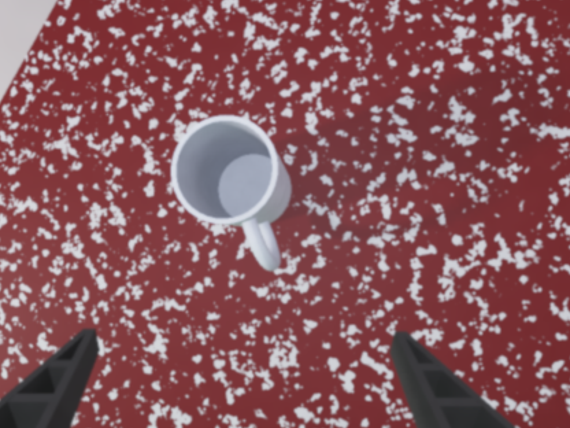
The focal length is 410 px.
[request] Horizontal and vertical move so the jaws point at the spot at (359, 371)?
A) right: 0.093 m; down: 0.182 m
B) left: 0.093 m; up: 0.182 m
C) left: 0.093 m; down: 0.182 m
D) right: 0.093 m; up: 0.182 m
[reply] A) right: 0.093 m; down: 0.182 m
[request] Horizontal and vertical move so the jaws point at the spot at (284, 413)?
A) right: 0.032 m; up: 0.220 m
B) left: 0.032 m; down: 0.220 m
C) right: 0.032 m; down: 0.220 m
D) left: 0.032 m; up: 0.220 m
[reply] C) right: 0.032 m; down: 0.220 m
[request] how far sideways is the mug from the tool tip
[reply] left: 0.012 m
[request] fingertips—the spot at (121, 120) distance?
A) 0.067 m
B) 0.145 m
C) 0.316 m
[reply] C) 0.316 m
